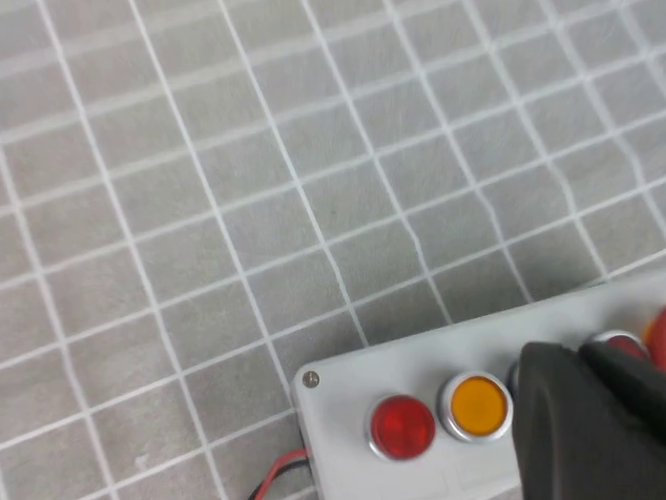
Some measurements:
nearest pick (point (413, 415), point (495, 163))	point (413, 415)
point (477, 404) → point (477, 115) length	19 centimeters
camera-to-point (21, 77) distance	36 centimeters
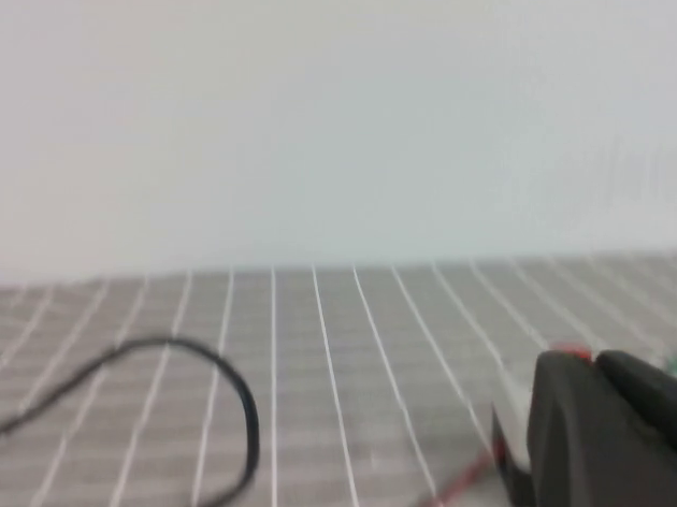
point (322, 476) → point (625, 128) length	57 centimeters
camera-to-point (409, 236) distance	80 centimeters
